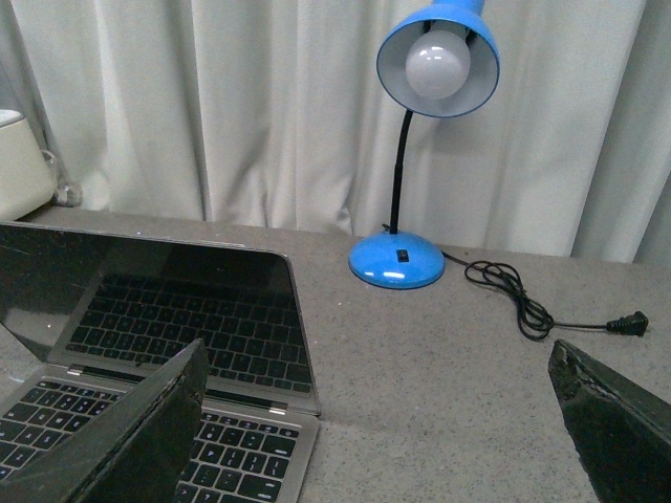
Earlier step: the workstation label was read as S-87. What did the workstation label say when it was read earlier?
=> The workstation label read S-87.
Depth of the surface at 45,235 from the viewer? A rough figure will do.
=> 269 millimetres.
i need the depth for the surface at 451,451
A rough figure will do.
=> 362 millimetres.
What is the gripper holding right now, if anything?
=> Nothing.
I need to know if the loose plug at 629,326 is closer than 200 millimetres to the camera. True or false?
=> False.
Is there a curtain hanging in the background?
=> Yes, there is.
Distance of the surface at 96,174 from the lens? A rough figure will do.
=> 811 millimetres.
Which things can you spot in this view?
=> There is an open laptop, a blue desk lamp with a black cord and plug, a pale curtain, a speckled tabletop, part of a white object at the left edge and two dark gripper fingers.
